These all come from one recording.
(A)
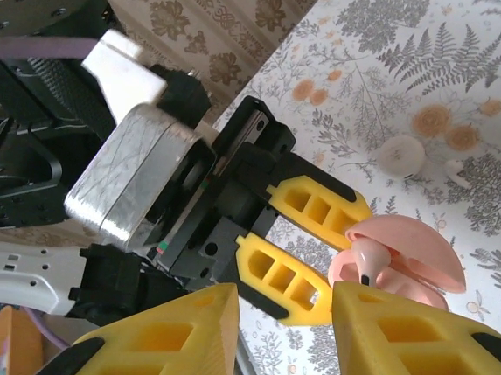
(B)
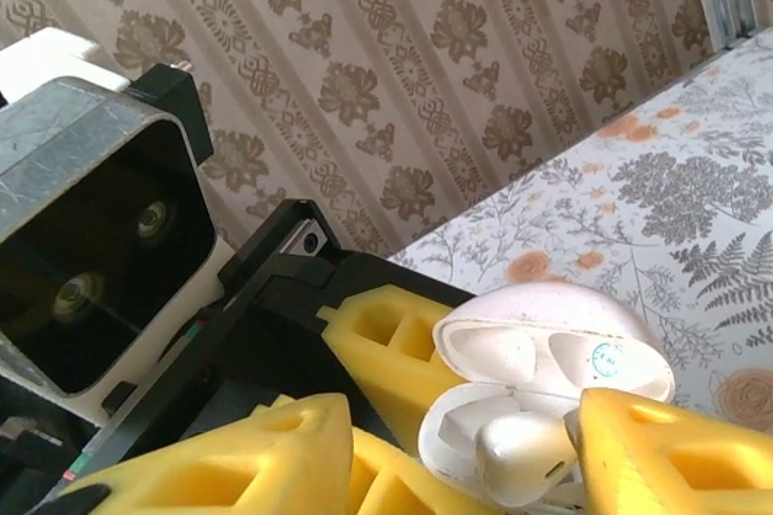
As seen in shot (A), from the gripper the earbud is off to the right.
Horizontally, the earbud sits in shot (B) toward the right.
